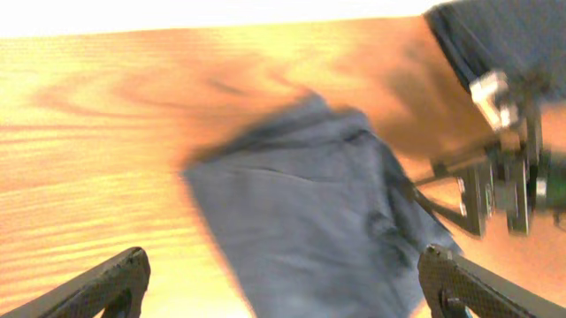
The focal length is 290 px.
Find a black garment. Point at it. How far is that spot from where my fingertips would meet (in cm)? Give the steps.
Where the fingertips would meet: pixel (282, 261), depth: about 9.5 cm
Black garment: pixel (323, 234), depth: about 36.0 cm
Forward = object depth - fingertip depth = 36.0 - 9.5 = 26.5 cm
Right of the fingertips: about 4.8 cm
Down from the fingertips: about 6.0 cm
Distance = sqrt(forward^2 + right^2 + down^2) = sqrt(26.5^2 + 4.8^2 + 6.0^2) = 27.6 cm
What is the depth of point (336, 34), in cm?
47.0
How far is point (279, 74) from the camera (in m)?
0.424
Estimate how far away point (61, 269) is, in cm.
29.6
